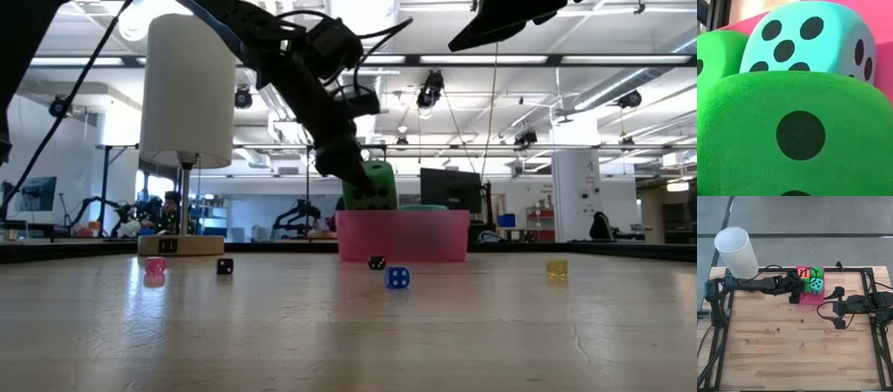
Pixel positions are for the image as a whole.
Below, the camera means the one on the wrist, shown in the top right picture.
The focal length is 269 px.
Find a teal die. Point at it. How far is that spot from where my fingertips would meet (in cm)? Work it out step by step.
Where the fingertips would meet: pixel (793, 181), depth ≈ 11.0 cm
Teal die: pixel (812, 40), depth ≈ 17.3 cm
Forward = object depth − fingertip depth = 17.3 − 11.0 = 6.3 cm
Right of the fingertips ≈ 1.8 cm
Down from the fingertips ≈ -8.0 cm
Distance = √(forward² + right² + down²) = √(6.3² + 1.8² + (-8.0)²) = 10.3 cm
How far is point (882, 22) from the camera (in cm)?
22.4
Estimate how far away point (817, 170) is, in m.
0.090
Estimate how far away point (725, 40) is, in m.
0.223
